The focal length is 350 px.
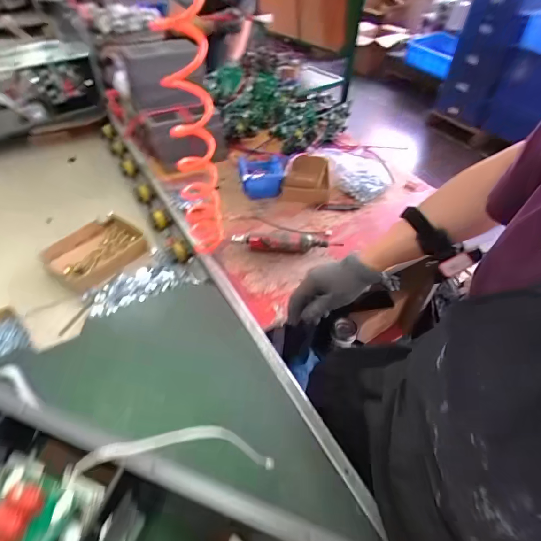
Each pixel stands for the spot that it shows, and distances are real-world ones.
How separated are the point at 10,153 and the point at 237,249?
0.996 meters

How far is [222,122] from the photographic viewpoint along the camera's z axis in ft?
3.675

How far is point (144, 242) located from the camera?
93.7 cm

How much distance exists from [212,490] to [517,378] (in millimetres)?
252

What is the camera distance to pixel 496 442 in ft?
0.715

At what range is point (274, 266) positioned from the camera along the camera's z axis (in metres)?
0.810

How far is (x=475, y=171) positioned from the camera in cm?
42.5

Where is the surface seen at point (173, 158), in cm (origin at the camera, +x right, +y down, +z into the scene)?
(-29.4, -34.2, 108.0)

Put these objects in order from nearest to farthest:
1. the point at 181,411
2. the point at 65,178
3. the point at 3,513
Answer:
the point at 3,513, the point at 181,411, the point at 65,178

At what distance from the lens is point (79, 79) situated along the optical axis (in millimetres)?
1291

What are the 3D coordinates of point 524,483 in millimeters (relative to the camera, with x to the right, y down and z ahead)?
(145, 121, 202)

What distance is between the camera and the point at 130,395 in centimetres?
55.5

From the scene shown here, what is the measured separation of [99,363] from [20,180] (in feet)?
2.947

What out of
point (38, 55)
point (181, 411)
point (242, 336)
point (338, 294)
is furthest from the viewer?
point (38, 55)

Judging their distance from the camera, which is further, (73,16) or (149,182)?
(73,16)

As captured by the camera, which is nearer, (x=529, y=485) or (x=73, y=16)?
(x=529, y=485)

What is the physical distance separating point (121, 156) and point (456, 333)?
123.9 centimetres

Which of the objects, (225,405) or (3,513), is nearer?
(3,513)

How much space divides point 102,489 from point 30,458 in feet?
0.275

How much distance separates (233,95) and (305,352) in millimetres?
1123

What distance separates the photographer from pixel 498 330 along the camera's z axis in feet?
0.735

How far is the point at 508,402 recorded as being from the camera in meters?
0.214

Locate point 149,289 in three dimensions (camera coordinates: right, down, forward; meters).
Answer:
(-0.279, 0.044, 0.818)
